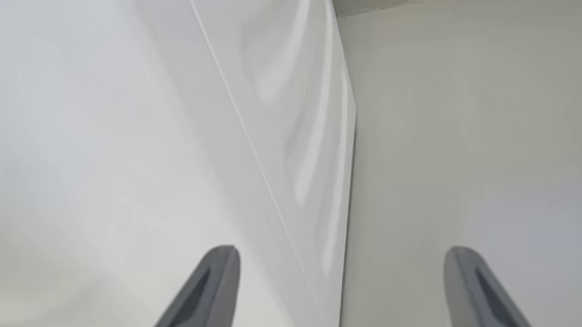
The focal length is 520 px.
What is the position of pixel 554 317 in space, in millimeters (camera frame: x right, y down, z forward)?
(222, 130, 420)

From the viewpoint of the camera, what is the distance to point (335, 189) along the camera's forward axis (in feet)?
1.648

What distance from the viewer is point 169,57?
216 millimetres

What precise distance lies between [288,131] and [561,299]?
10.98 inches

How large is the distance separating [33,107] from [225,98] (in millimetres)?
86

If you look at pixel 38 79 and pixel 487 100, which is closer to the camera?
pixel 38 79

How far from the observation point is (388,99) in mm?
713

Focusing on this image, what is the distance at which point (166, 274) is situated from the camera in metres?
0.303

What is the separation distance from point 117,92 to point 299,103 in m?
0.205

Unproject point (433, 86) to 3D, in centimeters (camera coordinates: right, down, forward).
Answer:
(19.6, -10.5, 70.7)

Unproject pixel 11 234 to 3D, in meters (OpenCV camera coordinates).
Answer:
(-0.155, 0.040, 0.296)

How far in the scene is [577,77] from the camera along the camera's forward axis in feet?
2.096

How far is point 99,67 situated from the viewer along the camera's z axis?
0.210 meters

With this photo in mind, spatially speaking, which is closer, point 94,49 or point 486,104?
point 94,49

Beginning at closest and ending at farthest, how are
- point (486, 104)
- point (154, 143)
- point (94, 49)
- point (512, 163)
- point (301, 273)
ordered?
point (94, 49) < point (154, 143) < point (301, 273) < point (512, 163) < point (486, 104)

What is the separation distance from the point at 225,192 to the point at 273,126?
8.7cm

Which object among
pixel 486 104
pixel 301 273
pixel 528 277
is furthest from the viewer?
pixel 486 104

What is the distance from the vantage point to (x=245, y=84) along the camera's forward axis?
0.292 metres

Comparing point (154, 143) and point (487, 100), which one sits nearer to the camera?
point (154, 143)

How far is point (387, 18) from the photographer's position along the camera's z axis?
867mm

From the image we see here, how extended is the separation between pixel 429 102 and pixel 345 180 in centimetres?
19.9

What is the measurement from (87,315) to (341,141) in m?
0.316

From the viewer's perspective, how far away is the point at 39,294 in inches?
13.28
